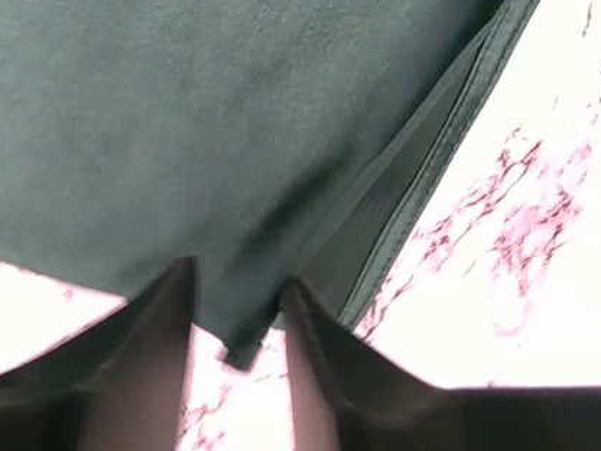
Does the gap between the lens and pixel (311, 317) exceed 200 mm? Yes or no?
no
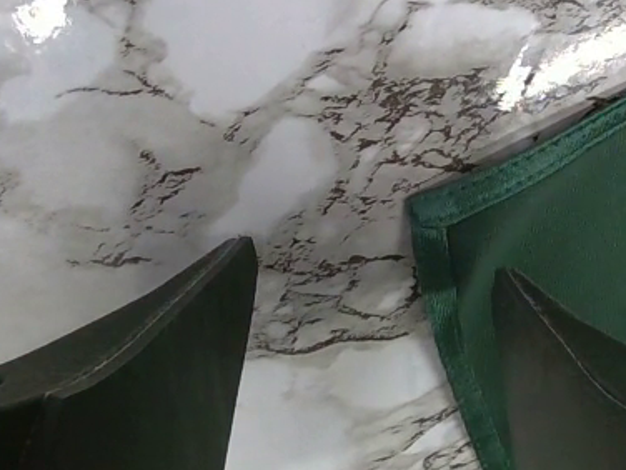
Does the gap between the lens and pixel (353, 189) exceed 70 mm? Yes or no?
yes
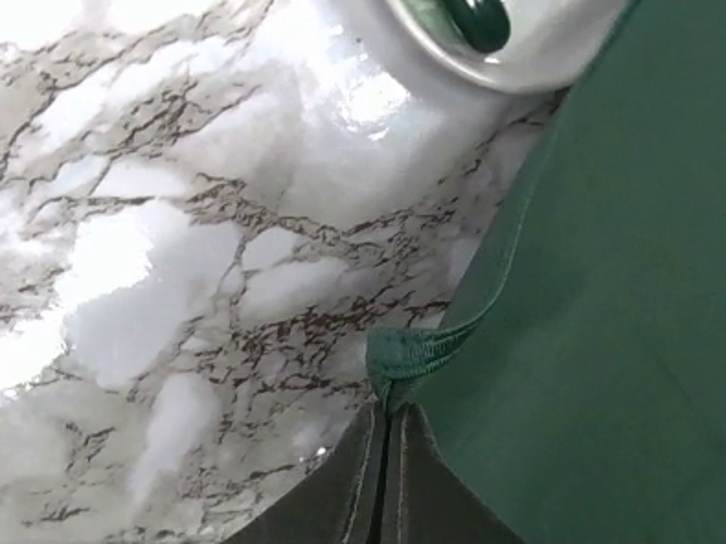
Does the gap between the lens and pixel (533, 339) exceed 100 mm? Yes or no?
yes
